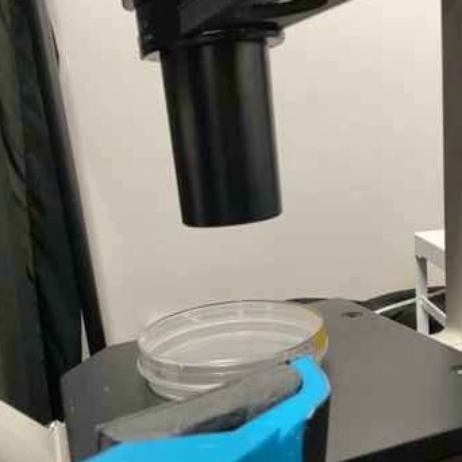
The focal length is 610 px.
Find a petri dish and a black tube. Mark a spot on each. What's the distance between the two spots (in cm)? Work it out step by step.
Petri dish: at (206, 346), depth ≈ 28.9 cm
Black tube: at (218, 81), depth ≈ 22.9 cm
Offset across the image ≈ 10.5 cm
Depth offset = 28.9 - 22.9 = 6.0 cm
Straight-line distance = √(offset across the image² + depth offset²) = √(10.5² + 6.0²) = 12.1 cm
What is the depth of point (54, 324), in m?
1.120
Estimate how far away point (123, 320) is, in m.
1.184
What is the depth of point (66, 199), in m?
1.074
